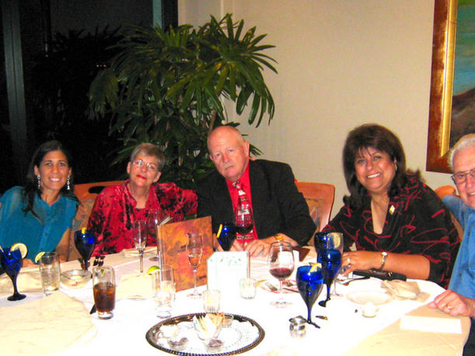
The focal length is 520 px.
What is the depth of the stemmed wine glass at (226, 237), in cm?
206.1
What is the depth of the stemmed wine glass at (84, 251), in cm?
206.1
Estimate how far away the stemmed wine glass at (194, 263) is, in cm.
180.5
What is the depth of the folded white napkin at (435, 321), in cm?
155.7
